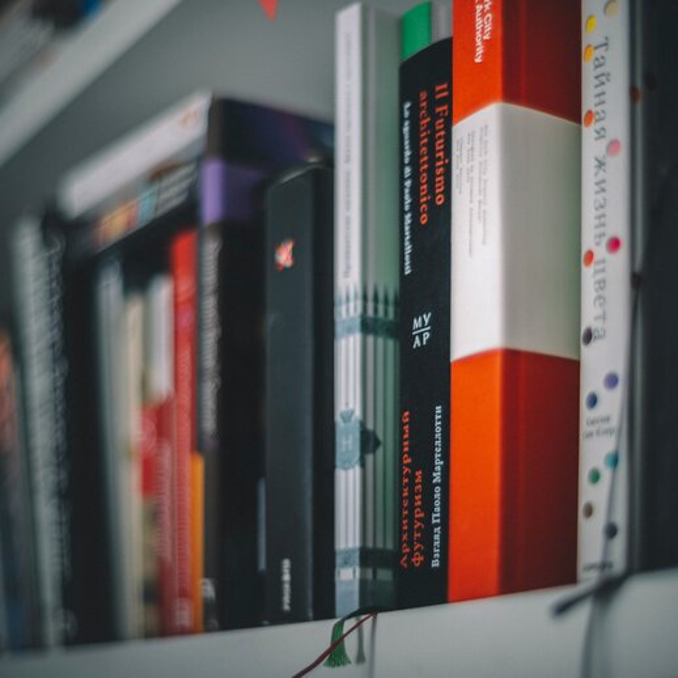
how far away is the thin black book at (x=424, y=325) from the camera in this shot
Options: 25 inches | 40 inches
25 inches
I'm about to grab the dark grey book at (x=299, y=395). How wide is it?
Options: 2 inches | 1 inch
1 inch
Distance of the dark grey book at (x=299, y=395) from the lens?
Options: 42 inches | 104 inches | 27 inches | 66 inches
27 inches
How far is the red book at (x=183, y=435) from me, looking through this camera?
Options: 69 inches | 32 inches
32 inches
Would a 1.9 inches slot accommodate the thin black book at (x=424, y=325) widthwise?
Options: Yes | No
Yes
